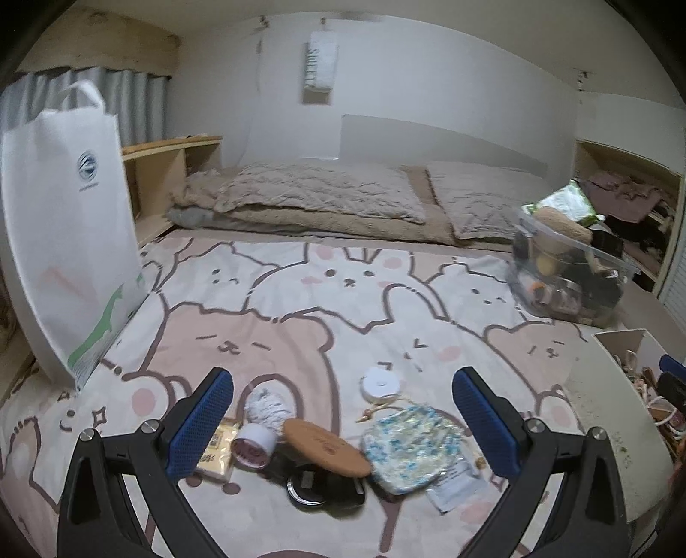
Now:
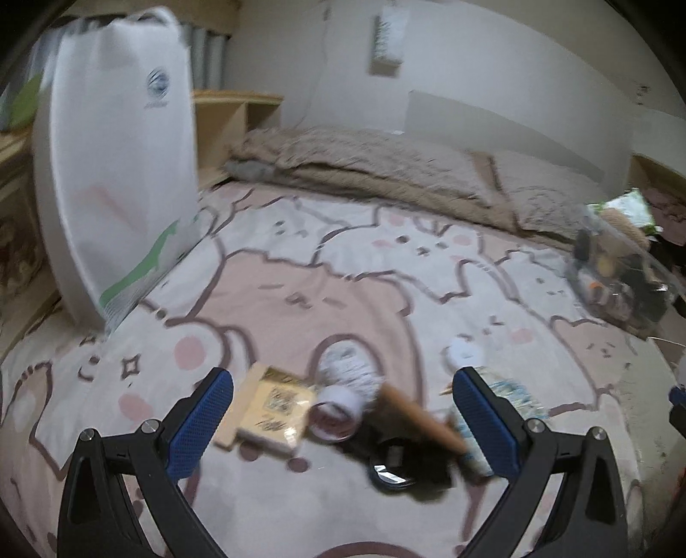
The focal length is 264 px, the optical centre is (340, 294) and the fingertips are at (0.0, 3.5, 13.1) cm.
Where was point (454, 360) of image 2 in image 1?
[367, 390]
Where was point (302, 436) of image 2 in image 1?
[229, 466]
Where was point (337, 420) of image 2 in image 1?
[259, 451]
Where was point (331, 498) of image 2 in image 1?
[259, 515]
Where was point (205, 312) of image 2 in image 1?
[152, 366]
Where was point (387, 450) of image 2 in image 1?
[302, 475]
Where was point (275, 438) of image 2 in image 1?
[207, 468]
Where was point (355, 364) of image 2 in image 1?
[269, 403]
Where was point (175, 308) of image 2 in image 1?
[128, 364]
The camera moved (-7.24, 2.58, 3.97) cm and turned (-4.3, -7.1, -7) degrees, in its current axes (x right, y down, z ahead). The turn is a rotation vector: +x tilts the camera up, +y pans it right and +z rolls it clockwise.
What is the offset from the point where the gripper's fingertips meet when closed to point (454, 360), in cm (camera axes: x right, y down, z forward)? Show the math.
Same point in image 1: (367, 390)
Lens distortion: too large to triangulate
Depth ≈ 28.7 cm
Right of the camera ≈ 13.6 cm
Down from the camera ≈ 7.8 cm
Offset = (right, down, depth) − fingertips = (13.6, 7.8, 28.7) − (0.0, 3.5, 13.1) = (13.6, 4.3, 15.6) cm
Is that point where the fingertips would close? no
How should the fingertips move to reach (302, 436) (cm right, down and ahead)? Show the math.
Same point in image 1: (229, 466)
Lens distortion: too large to triangulate
Depth ≈ 21.0 cm
Right of the camera ≈ -3.4 cm
Down from the camera ≈ 12.7 cm
Offset = (right, down, depth) − fingertips = (-3.4, 12.7, 21.0) − (0.0, 3.5, 13.1) = (-3.4, 9.2, 7.9) cm
Is that point where the fingertips would close? no
